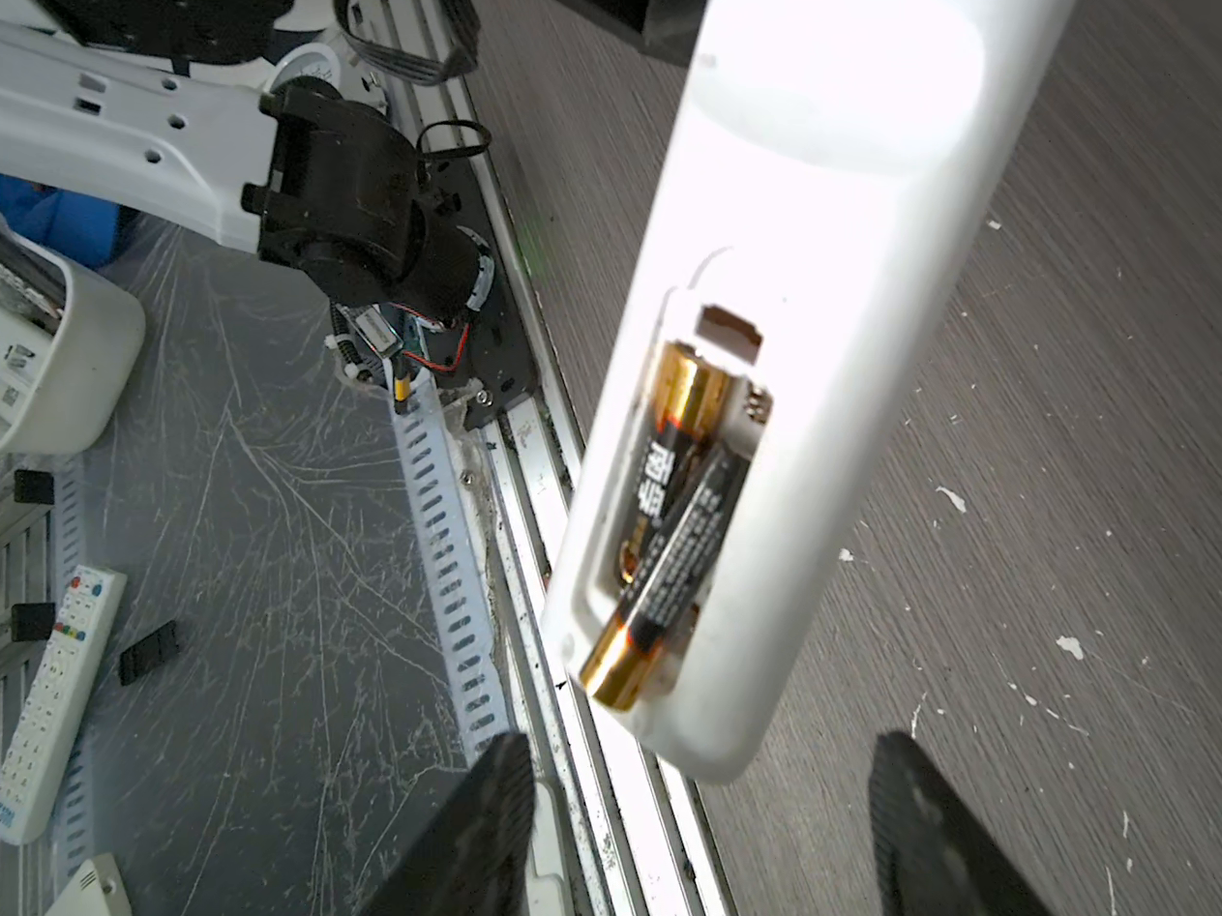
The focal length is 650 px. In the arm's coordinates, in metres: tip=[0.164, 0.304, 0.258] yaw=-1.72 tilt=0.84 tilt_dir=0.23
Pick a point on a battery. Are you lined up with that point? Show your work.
Battery: at (684, 548)
Going straight down, the gripper lands at: (717, 751)
Error right in the image: about -0.001 m
Error up in the image: about 0.028 m
Image right, in the arm's axes = (cos(yaw), sin(yaw)) = (cos(-1.72), sin(-1.72)) = (-0.149, -0.989)
Image up, in the arm's axes = (-sin(yaw), cos(yaw)) = (0.989, -0.149)
Move = error right * image right + error up * image up = -0.001 * (-0.149, -0.989) + 0.028 * (0.989, -0.149) = (0.028, -0.003) m
Target = tip + move = (0.164, 0.304) + (0.028, -0.003) = (0.192, 0.301) m
Length of the move = sqrt(0.028^2 + (-0.003)^2) = 0.028 m
Lined up (within 0.02 m)? 0.028 >= 0.02, so no
